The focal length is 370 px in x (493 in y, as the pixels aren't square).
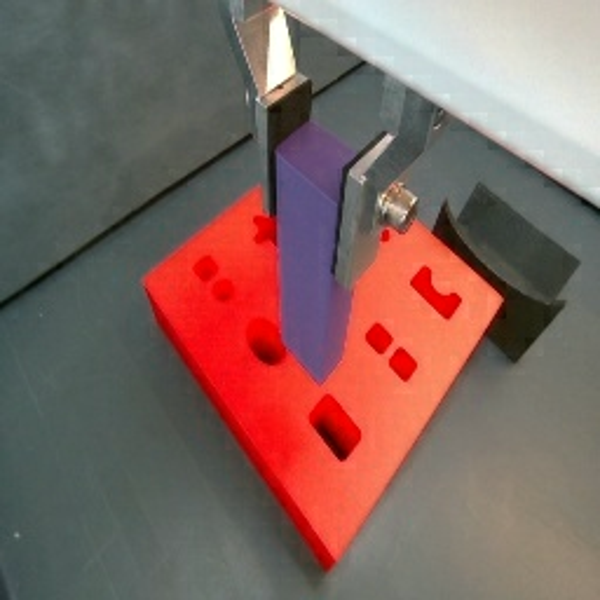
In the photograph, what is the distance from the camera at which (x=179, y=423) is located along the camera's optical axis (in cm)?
31.3

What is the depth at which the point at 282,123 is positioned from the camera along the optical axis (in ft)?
0.439

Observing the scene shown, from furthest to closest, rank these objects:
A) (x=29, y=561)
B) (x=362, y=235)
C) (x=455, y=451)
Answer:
(x=455, y=451) → (x=29, y=561) → (x=362, y=235)

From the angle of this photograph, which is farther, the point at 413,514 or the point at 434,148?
the point at 434,148

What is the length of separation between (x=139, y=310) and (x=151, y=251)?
0.187ft

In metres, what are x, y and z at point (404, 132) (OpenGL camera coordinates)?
(0.032, 0.036, -0.104)

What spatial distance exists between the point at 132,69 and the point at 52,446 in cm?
29.7

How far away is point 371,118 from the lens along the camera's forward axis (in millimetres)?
513

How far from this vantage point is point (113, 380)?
32.7cm

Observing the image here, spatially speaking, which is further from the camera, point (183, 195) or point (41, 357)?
point (183, 195)

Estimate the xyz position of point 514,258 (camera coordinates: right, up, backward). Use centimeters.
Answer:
(24.2, 3.6, -39.8)

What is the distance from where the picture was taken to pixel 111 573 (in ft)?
0.863

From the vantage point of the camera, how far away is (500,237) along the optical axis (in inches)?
15.90

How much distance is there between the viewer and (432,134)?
0.100 m

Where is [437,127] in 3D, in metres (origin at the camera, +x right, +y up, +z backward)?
(0.039, 0.035, -0.098)

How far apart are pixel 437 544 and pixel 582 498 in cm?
13.1

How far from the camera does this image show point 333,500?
0.245m

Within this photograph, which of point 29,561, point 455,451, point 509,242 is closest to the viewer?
point 29,561

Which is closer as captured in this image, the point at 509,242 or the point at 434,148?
the point at 509,242

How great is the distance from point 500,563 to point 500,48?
307 mm

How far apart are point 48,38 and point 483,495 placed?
507mm

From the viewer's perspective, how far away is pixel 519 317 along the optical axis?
32.9 cm

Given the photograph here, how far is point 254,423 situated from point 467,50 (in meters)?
0.233
